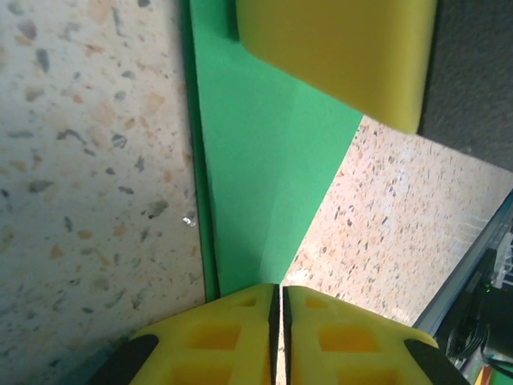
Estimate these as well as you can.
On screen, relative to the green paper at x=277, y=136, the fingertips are lower.
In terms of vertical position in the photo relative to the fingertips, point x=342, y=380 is further down.
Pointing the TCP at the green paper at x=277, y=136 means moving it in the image up.
